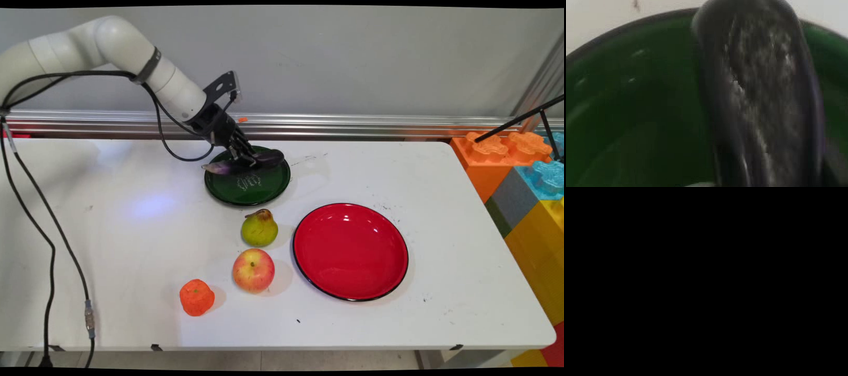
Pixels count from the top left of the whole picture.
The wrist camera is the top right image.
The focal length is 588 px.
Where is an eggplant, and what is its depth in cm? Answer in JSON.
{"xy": [764, 103], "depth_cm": 16.5}
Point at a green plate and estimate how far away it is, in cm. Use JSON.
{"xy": [579, 163], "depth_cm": 27.5}
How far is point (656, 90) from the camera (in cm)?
28.4
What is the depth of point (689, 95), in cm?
28.5
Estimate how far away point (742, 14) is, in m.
0.176
